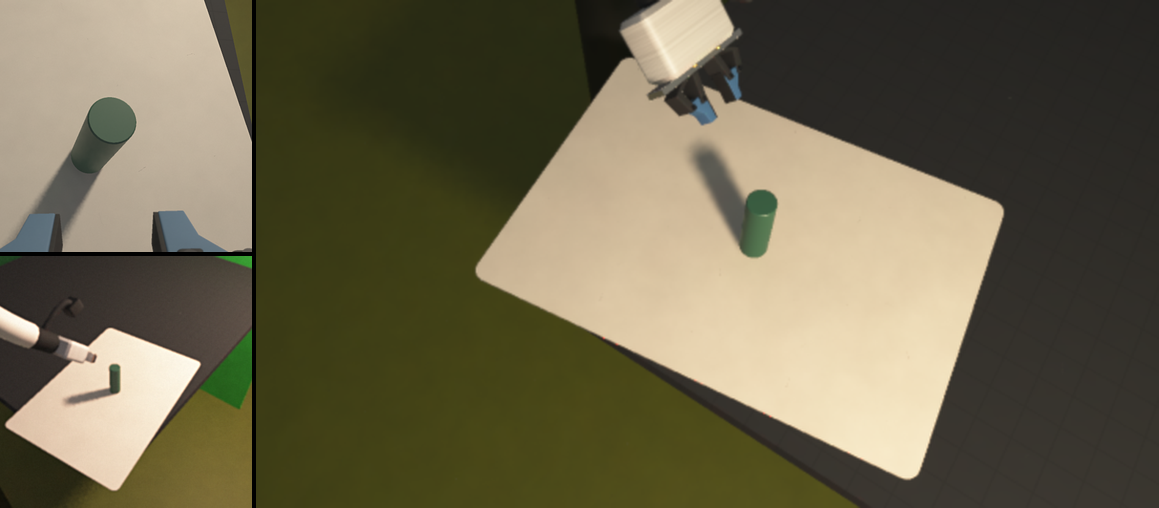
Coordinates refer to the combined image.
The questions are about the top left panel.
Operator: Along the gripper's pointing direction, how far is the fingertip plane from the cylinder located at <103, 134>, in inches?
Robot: 3.4 inches
